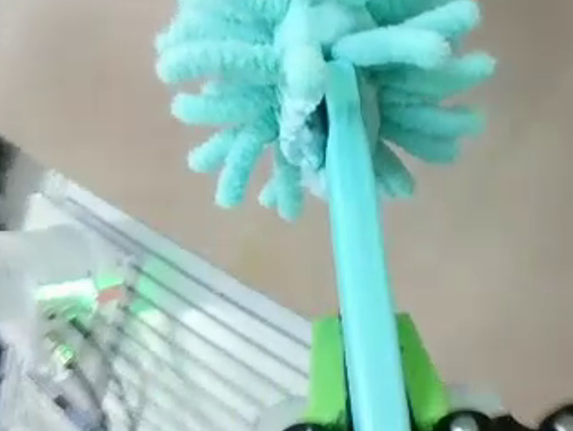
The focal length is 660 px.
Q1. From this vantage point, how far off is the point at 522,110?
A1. 44.8 centimeters

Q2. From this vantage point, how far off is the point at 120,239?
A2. 80.1 centimeters

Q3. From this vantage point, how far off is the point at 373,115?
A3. 14.2 centimeters

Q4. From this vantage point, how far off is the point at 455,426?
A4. 10.2 centimeters

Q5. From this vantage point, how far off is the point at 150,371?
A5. 75.8 centimeters

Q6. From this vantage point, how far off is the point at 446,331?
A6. 47.9 centimeters

